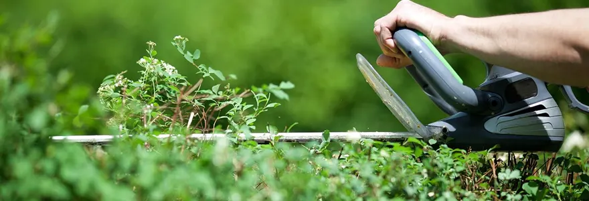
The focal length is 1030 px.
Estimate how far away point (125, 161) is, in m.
1.006
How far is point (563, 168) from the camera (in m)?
1.512
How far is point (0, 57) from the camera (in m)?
0.988
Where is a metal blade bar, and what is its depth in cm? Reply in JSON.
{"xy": [268, 137], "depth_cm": 142.7}
